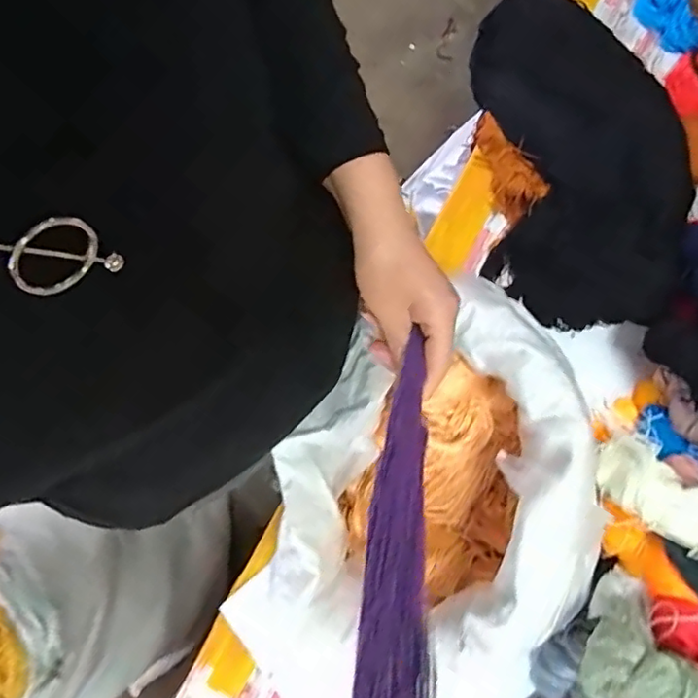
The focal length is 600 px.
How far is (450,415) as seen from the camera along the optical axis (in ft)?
1.871

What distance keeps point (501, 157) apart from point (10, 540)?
789 millimetres

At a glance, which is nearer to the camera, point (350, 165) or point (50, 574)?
point (350, 165)

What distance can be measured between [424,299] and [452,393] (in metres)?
0.190

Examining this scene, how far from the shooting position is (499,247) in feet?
2.652

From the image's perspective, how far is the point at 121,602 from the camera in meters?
0.994

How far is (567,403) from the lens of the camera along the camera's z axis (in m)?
0.471

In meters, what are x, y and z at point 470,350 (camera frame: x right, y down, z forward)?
(0.112, 0.000, 0.536)

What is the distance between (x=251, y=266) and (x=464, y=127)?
1093 millimetres

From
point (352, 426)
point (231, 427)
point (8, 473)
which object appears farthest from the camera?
point (352, 426)

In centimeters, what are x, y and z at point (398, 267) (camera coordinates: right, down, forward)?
(3.4, -5.5, 39.9)

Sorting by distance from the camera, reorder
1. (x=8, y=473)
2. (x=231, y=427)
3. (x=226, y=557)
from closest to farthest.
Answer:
(x=8, y=473), (x=231, y=427), (x=226, y=557)

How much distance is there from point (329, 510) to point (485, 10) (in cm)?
154.6

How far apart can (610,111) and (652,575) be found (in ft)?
1.832

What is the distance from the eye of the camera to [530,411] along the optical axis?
0.487 metres

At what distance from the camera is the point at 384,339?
429mm

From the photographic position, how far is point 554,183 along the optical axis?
2.540 feet

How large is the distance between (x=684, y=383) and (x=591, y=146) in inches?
12.84

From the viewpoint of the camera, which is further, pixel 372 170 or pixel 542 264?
pixel 542 264

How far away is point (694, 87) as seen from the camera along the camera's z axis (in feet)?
2.456

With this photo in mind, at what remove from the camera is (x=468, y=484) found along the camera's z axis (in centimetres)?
63.9

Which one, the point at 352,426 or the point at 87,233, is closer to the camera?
the point at 87,233

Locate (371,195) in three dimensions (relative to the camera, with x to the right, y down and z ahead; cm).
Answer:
(1.7, -10.4, 39.9)
